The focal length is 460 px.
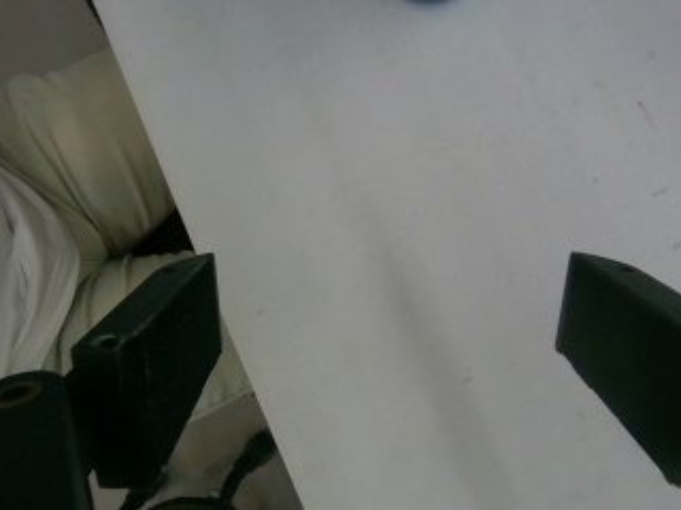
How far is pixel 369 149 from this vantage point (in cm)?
24.4

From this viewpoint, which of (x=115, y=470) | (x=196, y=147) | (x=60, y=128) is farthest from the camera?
(x=60, y=128)

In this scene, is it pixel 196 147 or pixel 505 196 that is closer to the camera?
pixel 505 196

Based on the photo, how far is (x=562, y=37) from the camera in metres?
0.24

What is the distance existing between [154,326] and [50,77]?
428mm

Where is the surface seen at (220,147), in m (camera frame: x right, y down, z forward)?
(-0.067, -0.060, 0.259)

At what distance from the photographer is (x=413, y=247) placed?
0.767 feet

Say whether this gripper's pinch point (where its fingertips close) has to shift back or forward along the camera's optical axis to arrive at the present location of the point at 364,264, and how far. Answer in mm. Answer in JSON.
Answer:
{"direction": "forward", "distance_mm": 124}

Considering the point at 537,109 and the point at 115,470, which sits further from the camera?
the point at 537,109

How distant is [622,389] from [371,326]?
0.504 feet

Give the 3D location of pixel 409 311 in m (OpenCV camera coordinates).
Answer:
(0.034, 0.028, 0.230)

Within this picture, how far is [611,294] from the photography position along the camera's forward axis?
85 mm

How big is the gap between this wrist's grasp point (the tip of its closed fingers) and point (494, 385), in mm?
136

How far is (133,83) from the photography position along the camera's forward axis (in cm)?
27.4

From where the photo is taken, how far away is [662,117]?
0.22m

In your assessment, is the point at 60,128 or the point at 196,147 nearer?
the point at 196,147

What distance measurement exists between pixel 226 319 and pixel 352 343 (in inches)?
2.67

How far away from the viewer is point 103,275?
1.304 feet

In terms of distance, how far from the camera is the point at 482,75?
240 mm

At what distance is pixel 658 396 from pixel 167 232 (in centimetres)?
44.8

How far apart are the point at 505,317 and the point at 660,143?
4.48 inches

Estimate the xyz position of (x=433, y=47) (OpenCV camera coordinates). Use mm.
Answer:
(50, -111, 246)

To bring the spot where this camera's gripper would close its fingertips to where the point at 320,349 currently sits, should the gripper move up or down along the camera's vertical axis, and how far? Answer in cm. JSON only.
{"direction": "down", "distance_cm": 4.2}

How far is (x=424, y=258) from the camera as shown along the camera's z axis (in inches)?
9.14

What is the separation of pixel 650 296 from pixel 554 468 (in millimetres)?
167

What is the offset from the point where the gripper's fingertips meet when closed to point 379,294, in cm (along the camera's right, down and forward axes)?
(1.0, 1.3, 12.1)

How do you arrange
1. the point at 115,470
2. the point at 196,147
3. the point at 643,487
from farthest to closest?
1. the point at 196,147
2. the point at 643,487
3. the point at 115,470
